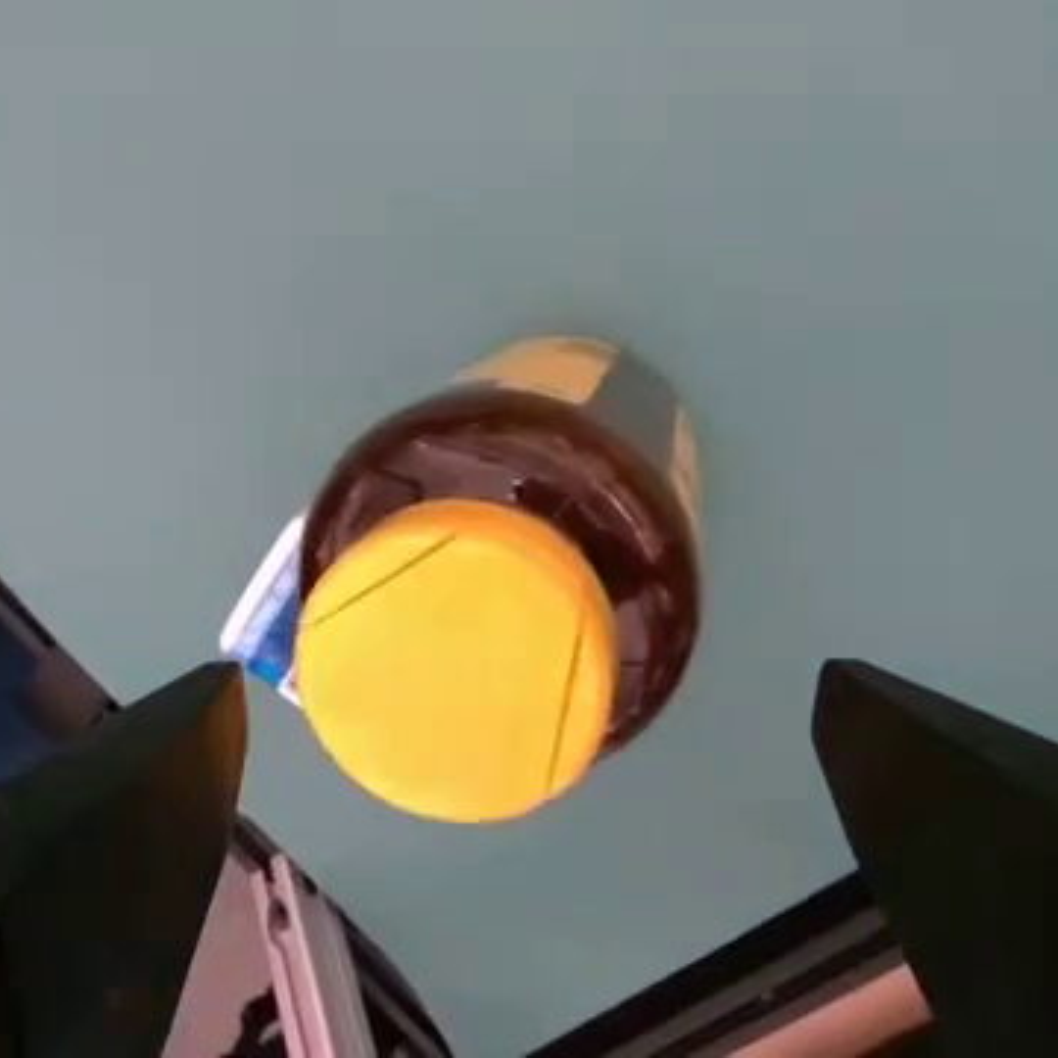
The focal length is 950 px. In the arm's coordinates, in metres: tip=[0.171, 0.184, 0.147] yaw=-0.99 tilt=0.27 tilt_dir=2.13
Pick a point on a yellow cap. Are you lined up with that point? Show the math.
Yellow cap: pixel (492, 636)
Where the gripper would land: (555, 621)
Offset right in the picture ≈ -0.009 m
Offset up in the picture ≈ -0.003 m
Picture right, in the arm's axes = (cos(yaw), sin(yaw)) = (cos(-0.99), sin(-0.99)) = (0.549, -0.836)
Picture up, in the arm's axes = (-sin(yaw), cos(yaw)) = (0.836, 0.549)
Move = offset right · picture right + offset up · picture up = -0.009 · (0.549, -0.836) + (-0.003) · (0.836, 0.549) = (-0.007, 0.006) m
New position = tip + move = (0.171, 0.184) + (-0.007, 0.006) = (0.164, 0.190) m
Distance to move = √((-0.007)² + 0.006²) = 0.009 m
Lined up (within 0.02 m)? 0.009 < 0.02, so yes
